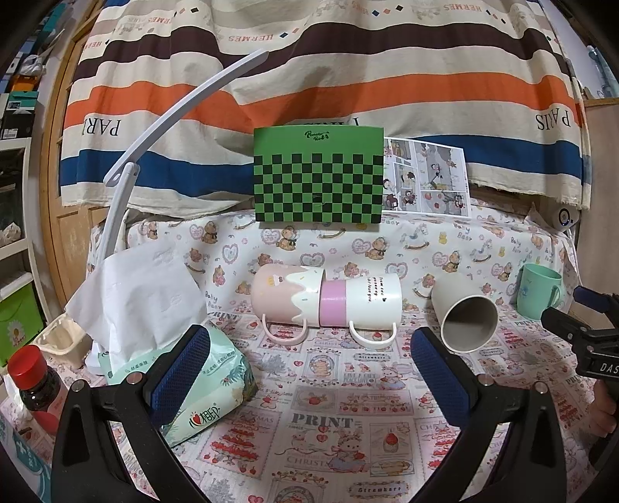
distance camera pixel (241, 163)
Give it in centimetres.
About 37.6 centimetres from the camera.
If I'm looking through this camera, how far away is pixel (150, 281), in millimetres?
164 millimetres or so.
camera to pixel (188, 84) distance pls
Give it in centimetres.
27.0 centimetres, roughly.
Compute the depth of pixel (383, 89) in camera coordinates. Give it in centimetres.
That's 36.9 centimetres.
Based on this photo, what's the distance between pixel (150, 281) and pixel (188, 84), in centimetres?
That's roughly 32.1 centimetres.
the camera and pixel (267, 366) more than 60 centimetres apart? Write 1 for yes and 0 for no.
0
